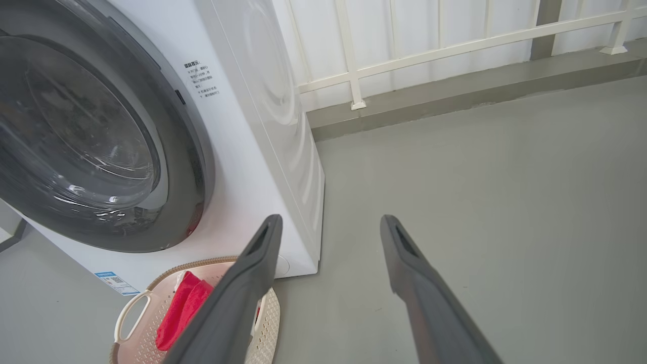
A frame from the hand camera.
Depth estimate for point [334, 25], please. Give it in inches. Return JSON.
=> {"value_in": 41.9}
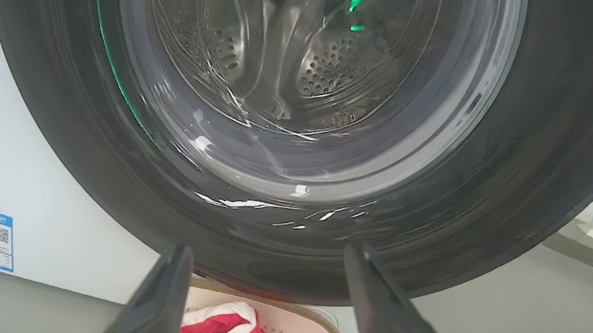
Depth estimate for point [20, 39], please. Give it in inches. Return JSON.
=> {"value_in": 11.5}
